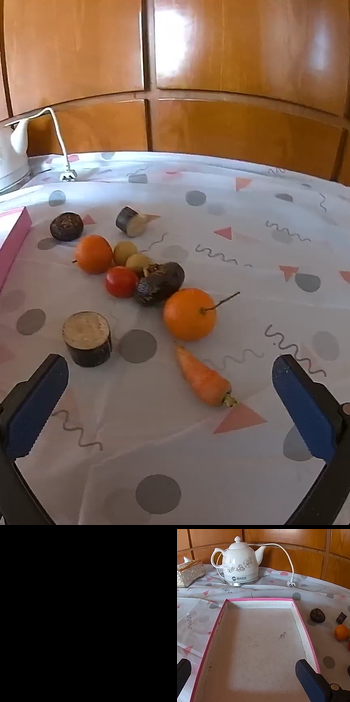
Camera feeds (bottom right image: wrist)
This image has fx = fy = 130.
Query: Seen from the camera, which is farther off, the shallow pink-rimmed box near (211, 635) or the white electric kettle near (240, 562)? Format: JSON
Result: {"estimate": "white electric kettle"}
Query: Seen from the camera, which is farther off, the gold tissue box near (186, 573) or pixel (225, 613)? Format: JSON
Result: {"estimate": "gold tissue box near (186, 573)"}
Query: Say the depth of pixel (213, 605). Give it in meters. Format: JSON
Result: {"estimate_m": 0.356}
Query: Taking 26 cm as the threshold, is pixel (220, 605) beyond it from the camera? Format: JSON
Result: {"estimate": true}
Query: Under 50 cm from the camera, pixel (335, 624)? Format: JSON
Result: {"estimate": true}
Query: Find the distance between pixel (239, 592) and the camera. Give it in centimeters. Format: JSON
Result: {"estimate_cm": 39.9}
